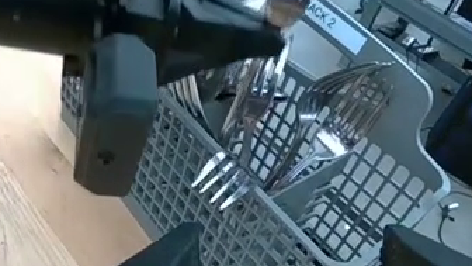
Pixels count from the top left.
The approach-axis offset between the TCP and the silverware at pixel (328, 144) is 7.5 in.
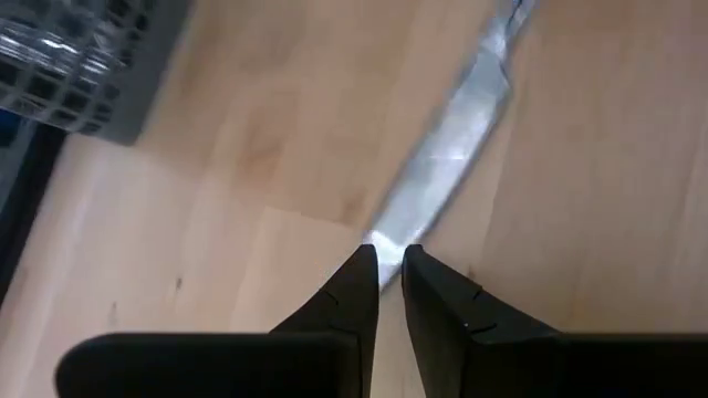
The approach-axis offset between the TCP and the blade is 1.2 in.
